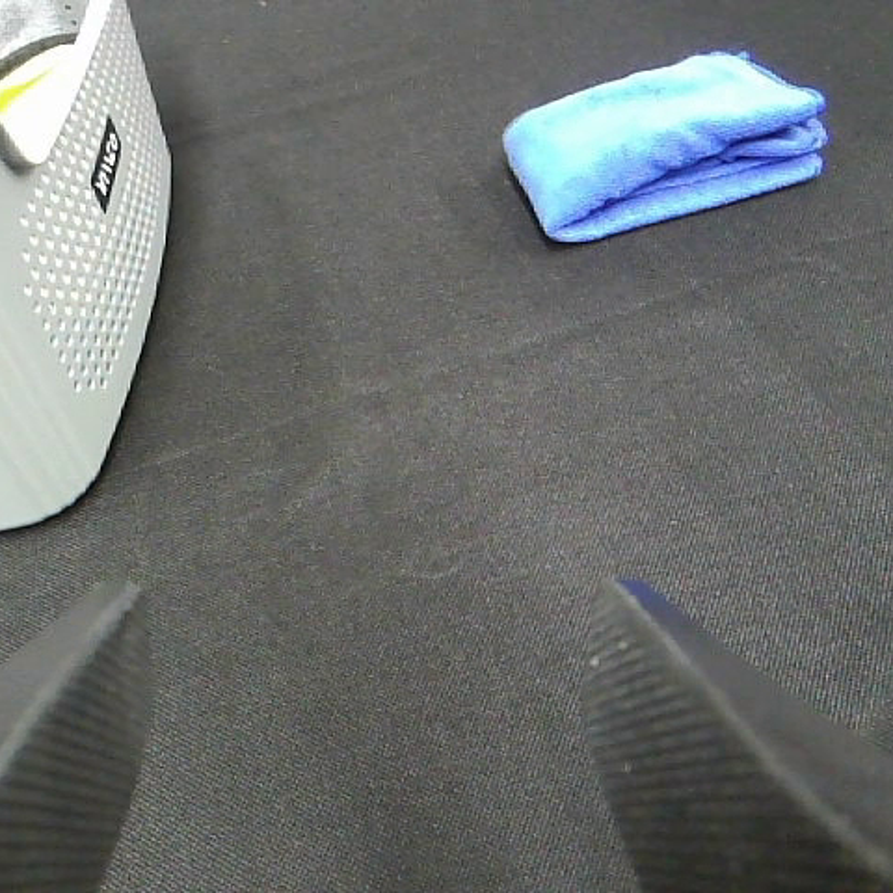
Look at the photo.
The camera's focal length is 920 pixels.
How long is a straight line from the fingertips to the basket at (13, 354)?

About 0.309 m.

